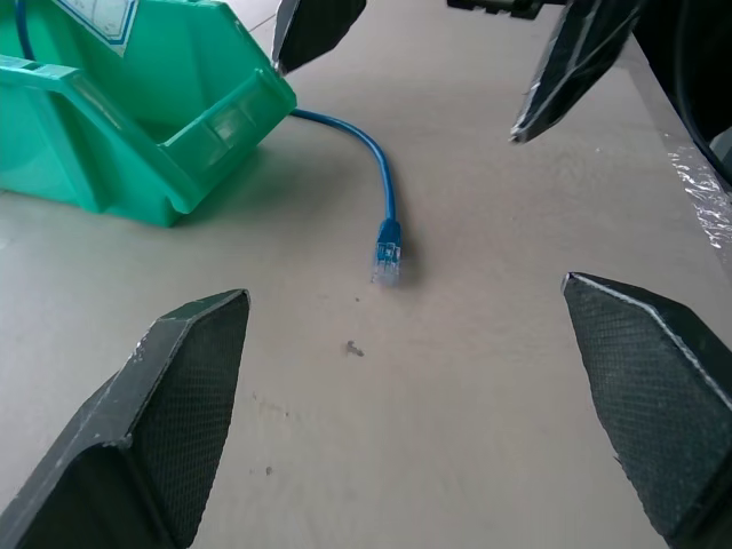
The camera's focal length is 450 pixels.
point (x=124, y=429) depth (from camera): 5.6 centimetres.
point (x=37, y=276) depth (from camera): 20.0 centimetres.
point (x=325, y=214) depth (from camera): 23.9 centimetres.
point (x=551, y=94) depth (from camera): 10.8 centimetres.
